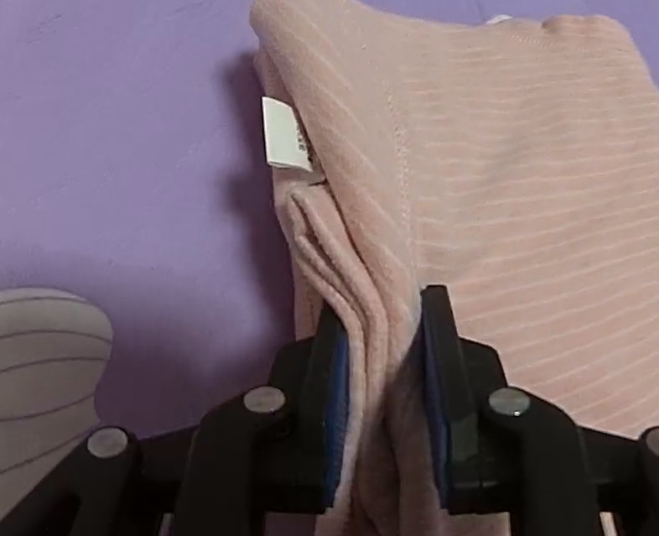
Query: Say how far the spot at (205, 69) is from the spot at (533, 11). Use cm. Return JSON.
Result: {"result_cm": 19.6}
Query: Say how far the spot at (146, 236) is from the spot at (309, 411). Use cm. Return JSON.
Result: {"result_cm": 8.4}
Query: Say how far the spot at (410, 66) is from the spot at (591, 175). Use cm. Return JSON.
Result: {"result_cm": 7.3}
Query: What's the depth to the spot at (412, 532) (cm)? Return JSON.
Result: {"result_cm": 9.9}
Query: Estimate the camera's range to the spot at (533, 11). Use cm. Return JSON.
Result: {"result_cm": 25.0}
Query: Is the spot at (591, 175) nearer to the camera than the spot at (309, 411), or the other way round? Return JSON.
Result: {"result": "spot at (309, 411)"}
Query: Who's closer to the camera, the spot at (146, 236) or the spot at (205, 69)? Return JSON.
Result: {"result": "spot at (146, 236)"}
